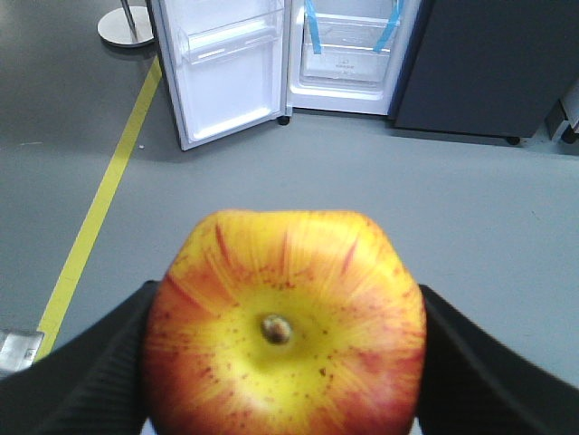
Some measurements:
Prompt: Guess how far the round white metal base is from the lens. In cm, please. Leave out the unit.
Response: 183.6

